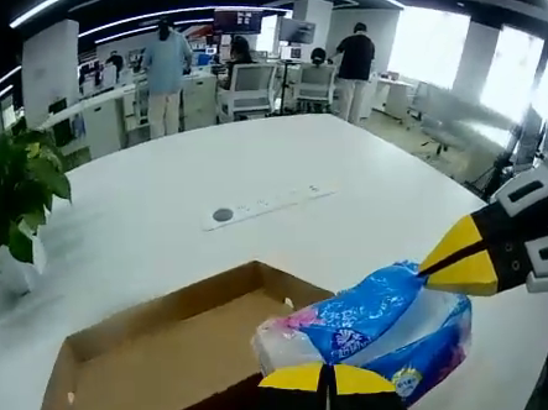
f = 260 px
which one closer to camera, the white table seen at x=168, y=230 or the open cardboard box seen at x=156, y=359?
open cardboard box
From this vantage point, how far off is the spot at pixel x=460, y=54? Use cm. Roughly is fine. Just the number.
293
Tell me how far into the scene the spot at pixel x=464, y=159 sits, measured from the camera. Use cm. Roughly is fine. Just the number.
182
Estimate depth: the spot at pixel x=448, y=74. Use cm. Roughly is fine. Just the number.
324
